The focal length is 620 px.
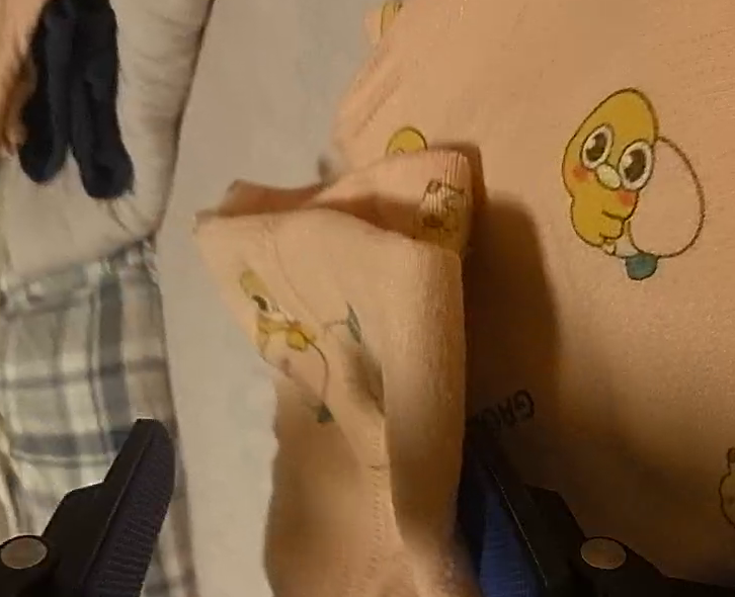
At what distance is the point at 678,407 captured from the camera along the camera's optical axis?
8.9 cm

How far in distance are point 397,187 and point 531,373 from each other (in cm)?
4.9

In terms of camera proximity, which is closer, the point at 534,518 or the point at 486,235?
the point at 534,518

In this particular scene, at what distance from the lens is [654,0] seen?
0.278ft

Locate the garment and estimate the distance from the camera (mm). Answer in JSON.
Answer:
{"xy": [721, 87], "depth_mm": 78}

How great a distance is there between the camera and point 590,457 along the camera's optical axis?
0.107 meters

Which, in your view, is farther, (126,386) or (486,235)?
(126,386)

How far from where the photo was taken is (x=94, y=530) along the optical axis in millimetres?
80

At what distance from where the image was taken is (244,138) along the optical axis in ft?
1.166

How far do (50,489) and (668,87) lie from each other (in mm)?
824

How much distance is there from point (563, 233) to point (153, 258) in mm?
746

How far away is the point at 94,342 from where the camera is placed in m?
0.740

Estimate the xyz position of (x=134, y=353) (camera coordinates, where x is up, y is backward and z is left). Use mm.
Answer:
(-71, -742, 291)

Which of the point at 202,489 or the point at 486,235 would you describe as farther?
the point at 202,489

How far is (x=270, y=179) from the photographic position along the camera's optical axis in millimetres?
314

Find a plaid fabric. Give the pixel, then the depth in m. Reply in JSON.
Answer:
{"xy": [83, 370], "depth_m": 0.728}

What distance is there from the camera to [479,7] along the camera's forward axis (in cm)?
12.5

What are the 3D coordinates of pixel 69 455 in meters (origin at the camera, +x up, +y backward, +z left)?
(-0.204, -0.710, 0.374)

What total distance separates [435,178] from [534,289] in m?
0.031
